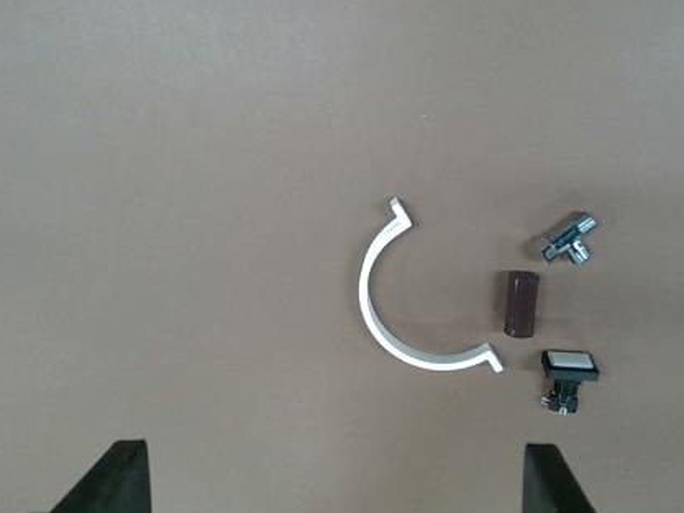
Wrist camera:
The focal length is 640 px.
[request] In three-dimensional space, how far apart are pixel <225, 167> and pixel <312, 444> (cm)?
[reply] 30.9 cm
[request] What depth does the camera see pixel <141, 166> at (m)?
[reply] 0.635 m
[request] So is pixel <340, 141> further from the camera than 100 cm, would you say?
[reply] nope
